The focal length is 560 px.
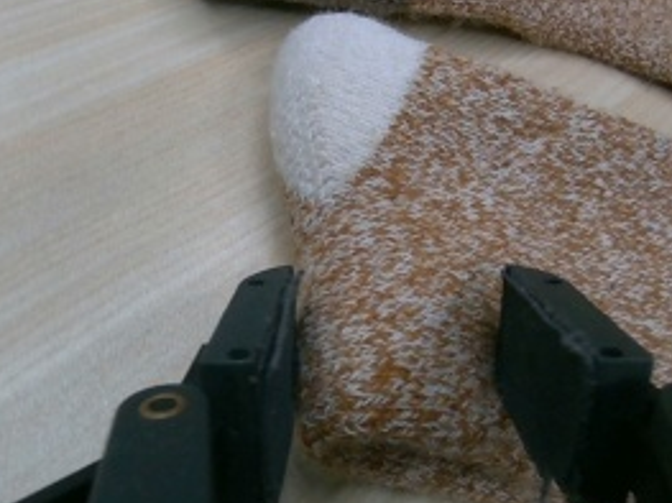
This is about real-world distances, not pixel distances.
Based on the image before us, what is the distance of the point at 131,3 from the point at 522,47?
4.77 inches

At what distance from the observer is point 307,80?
0.122 metres

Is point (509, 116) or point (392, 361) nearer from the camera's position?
point (392, 361)

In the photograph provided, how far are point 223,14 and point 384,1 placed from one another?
4.6cm

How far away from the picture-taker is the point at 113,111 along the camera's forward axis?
13.9 centimetres

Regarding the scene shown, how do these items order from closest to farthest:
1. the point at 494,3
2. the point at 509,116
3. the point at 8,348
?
the point at 8,348 → the point at 509,116 → the point at 494,3

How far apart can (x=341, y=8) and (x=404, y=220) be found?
0.288 feet

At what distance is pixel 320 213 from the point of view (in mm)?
105

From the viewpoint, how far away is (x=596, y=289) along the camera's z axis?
0.377ft

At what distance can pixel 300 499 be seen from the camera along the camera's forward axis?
0.105 meters

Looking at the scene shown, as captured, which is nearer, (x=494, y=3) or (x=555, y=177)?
(x=555, y=177)

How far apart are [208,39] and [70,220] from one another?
0.065m

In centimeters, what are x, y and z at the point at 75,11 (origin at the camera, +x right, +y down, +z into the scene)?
(-6.9, -6.3, 15.0)

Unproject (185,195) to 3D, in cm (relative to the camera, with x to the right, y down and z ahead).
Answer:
(-3.5, -1.3, 13.2)

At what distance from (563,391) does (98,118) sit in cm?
12.0

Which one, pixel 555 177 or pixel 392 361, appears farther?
pixel 555 177

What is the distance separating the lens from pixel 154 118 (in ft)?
0.459

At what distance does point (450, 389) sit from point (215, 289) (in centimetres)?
5.8

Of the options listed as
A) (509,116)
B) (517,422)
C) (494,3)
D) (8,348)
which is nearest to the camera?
(517,422)

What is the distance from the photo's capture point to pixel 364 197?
10.6cm

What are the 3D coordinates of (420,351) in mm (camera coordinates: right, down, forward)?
(14, 17, 91)

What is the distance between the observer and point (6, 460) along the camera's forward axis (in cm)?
9.9

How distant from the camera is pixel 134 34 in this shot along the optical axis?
151 mm
